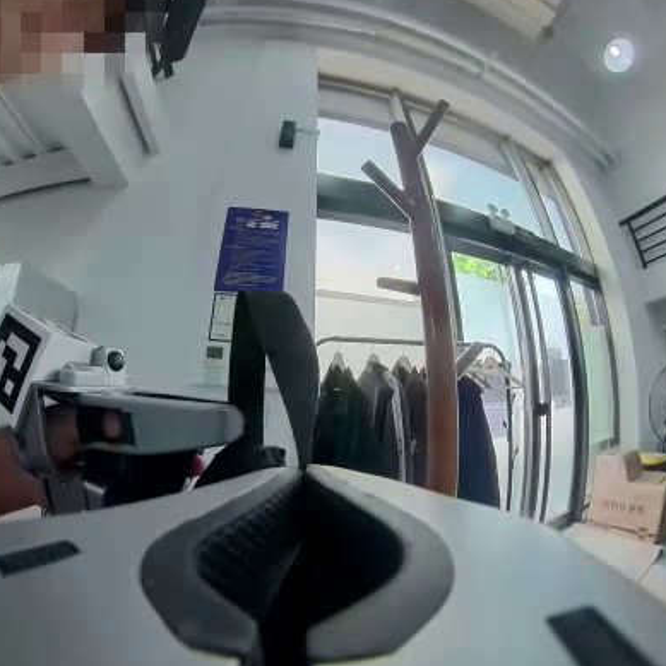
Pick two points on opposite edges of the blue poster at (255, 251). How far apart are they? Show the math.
True span ≈ 29.0 cm
Edges: (221, 248), (284, 254)
Apparent span = sqrt((284 - 221)^2 + (254 - 248)^2) = 63 px
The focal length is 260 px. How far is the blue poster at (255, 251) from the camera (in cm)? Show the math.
Distance = focal length * true span / apparent span = 260 * 29.0 / 63 = 119.7 cm
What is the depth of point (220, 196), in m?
1.162
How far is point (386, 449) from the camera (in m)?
0.778
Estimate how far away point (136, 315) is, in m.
1.003
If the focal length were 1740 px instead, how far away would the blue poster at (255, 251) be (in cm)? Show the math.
Distance = focal length * true span / apparent span = 1740 * 29.0 / 63 = 801.0 cm
